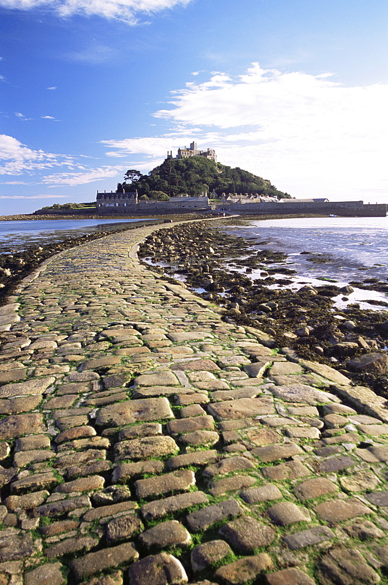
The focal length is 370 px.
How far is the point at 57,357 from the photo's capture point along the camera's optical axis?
13.7 ft

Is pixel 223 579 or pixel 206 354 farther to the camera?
pixel 206 354

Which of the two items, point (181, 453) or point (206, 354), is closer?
point (181, 453)

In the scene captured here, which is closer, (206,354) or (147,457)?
(147,457)

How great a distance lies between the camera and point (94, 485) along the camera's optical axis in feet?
7.11

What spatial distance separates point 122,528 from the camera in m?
1.88

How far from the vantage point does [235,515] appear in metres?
1.96

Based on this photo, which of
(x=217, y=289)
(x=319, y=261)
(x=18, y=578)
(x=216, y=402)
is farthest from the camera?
(x=319, y=261)

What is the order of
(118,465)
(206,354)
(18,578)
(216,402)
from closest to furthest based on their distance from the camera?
(18,578)
(118,465)
(216,402)
(206,354)

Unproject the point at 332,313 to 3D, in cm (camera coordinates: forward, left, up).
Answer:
(717, -269, -42)

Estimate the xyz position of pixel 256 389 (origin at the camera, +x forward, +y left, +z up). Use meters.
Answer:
(3.44, -0.58, -0.91)

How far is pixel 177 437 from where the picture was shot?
265 cm

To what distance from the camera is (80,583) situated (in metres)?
1.60

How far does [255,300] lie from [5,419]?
599cm

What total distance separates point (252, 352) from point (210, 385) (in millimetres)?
1148

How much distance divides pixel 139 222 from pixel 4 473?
52.5 m

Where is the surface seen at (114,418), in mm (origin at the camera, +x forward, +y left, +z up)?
(2885, 624, -992)

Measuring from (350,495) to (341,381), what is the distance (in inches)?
73.3

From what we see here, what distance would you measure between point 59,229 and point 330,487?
42.2m

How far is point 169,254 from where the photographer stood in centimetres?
1627

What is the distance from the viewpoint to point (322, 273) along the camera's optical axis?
41.5ft

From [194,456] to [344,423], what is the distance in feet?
4.24

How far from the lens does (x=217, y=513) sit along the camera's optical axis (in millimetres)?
1974
